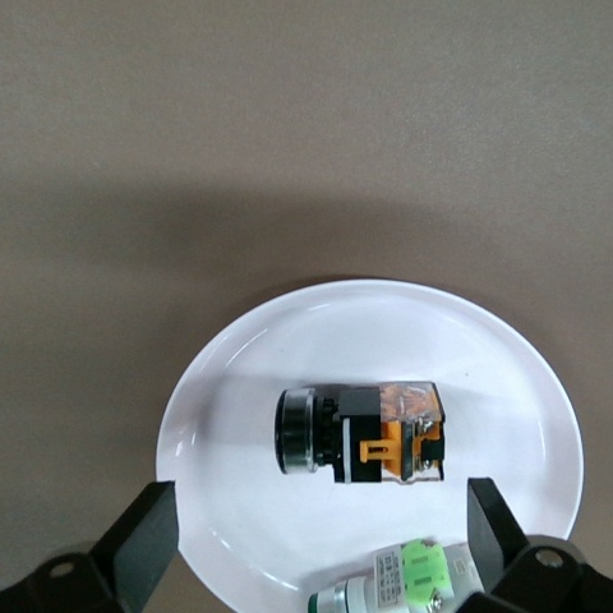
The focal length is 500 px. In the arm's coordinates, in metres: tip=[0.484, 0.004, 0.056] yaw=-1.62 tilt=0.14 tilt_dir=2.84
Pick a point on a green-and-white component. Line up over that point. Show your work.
Green-and-white component: at (409, 579)
Where the gripper would land: (327, 447)
Offset right in the image ~ 0.034 m
Offset up in the image ~ -0.074 m
Image right, in the arm's axes = (cos(yaw), sin(yaw)) = (cos(-1.62), sin(-1.62)) = (-0.049, -0.999)
Image up, in the arm's axes = (-sin(yaw), cos(yaw)) = (0.999, -0.049)
Move = offset right * image right + offset up * image up = 0.034 * (-0.049, -0.999) + (-0.074) * (0.999, -0.049) = (-0.076, -0.030) m
New position = tip + move = (0.484, 0.004) + (-0.076, -0.030) = (0.408, -0.026) m
Length of the move = sqrt((-0.076)**2 + (-0.030)**2) = 0.082 m
Lined up before moving (within 0.02 m)? 0.082 >= 0.02, so no
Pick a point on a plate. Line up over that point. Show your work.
Plate: at (230, 409)
Where the gripper would land: (327, 447)
Offset right in the image ~ -0.046 m
Offset up in the image ~ 0.001 m
Image right, in the arm's axes = (cos(yaw), sin(yaw)) = (cos(-1.62), sin(-1.62)) = (-0.049, -0.999)
Image up, in the arm's axes = (-sin(yaw), cos(yaw)) = (0.999, -0.049)
Move = offset right * image right + offset up * image up = -0.046 * (-0.049, -0.999) + 0.001 * (0.999, -0.049) = (0.003, 0.046) m
New position = tip + move = (0.484, 0.004) + (0.003, 0.046) = (0.487, 0.050) m
Length of the move = sqrt(0.003**2 + 0.046**2) = 0.046 m
Lined up before moving (within 0.02 m)? 0.046 >= 0.02, so no
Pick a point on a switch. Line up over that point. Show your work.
Switch: at (358, 436)
Where the gripper would land: (327, 447)
Offset right in the image ~ 0.012 m
Offset up in the image ~ 0.006 m
Image right, in the arm's axes = (cos(yaw), sin(yaw)) = (cos(-1.62), sin(-1.62)) = (-0.049, -0.999)
Image up, in the arm's axes = (-sin(yaw), cos(yaw)) = (0.999, -0.049)
Move = offset right * image right + offset up * image up = 0.012 * (-0.049, -0.999) + 0.006 * (0.999, -0.049) = (0.005, -0.012) m
New position = tip + move = (0.484, 0.004) + (0.005, -0.012) = (0.489, -0.008) m
Length of the move = sqrt(0.005**2 + (-0.012)**2) = 0.013 m
Lined up before moving (within 0.02 m)? 0.013 < 0.02, so yes
